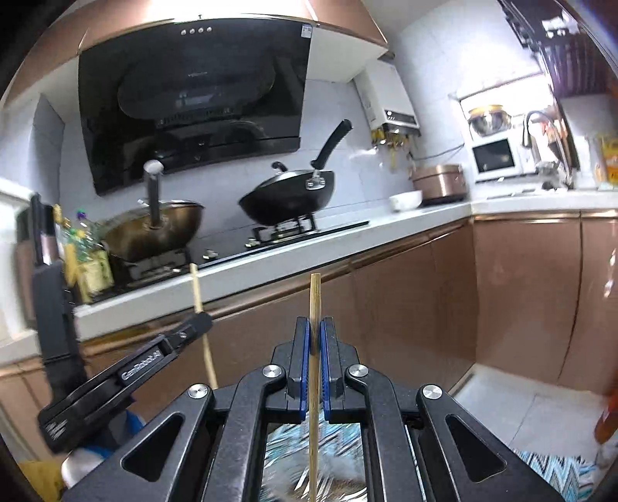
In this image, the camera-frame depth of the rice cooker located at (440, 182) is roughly 42 inches.
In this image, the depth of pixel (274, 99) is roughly 30 inches.
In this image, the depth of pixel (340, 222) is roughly 44 inches.
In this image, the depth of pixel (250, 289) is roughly 15 inches.
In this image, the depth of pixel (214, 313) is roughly 14 inches.
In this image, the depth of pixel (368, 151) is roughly 48 inches.
